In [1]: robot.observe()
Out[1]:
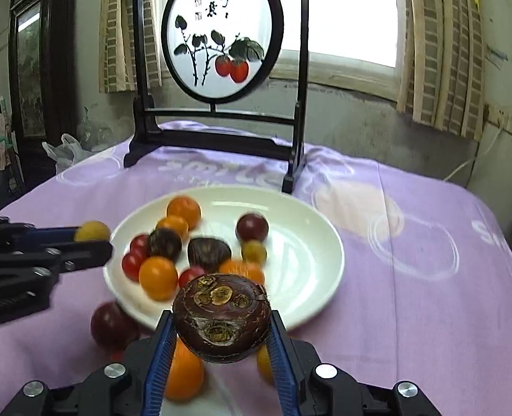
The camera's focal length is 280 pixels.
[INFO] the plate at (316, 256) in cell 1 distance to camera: 305 mm
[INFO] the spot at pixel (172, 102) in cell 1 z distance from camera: 1212 mm
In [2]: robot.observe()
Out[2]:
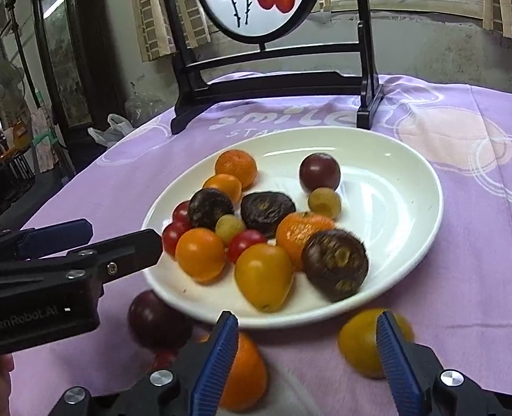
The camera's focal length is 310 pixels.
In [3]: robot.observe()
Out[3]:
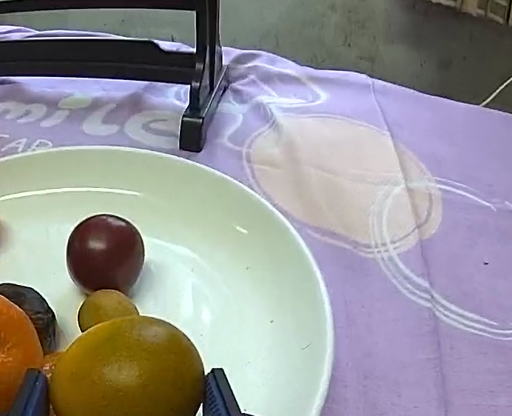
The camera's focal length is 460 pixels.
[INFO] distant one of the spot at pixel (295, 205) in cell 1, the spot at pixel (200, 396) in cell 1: the spot at pixel (295, 205) in cell 1
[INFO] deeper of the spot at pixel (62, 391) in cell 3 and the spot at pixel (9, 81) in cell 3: the spot at pixel (9, 81) in cell 3
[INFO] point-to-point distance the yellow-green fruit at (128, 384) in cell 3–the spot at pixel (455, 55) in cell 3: 1048 mm
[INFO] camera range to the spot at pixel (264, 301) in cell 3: 214 mm
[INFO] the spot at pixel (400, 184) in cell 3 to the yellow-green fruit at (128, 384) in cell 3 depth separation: 235 mm
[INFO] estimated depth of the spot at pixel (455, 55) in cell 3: 933 mm
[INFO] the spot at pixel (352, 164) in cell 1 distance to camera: 564 mm
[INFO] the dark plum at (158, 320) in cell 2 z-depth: 184 mm
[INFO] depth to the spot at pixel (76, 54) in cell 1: 1202 mm
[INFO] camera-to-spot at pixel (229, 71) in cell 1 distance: 459 mm
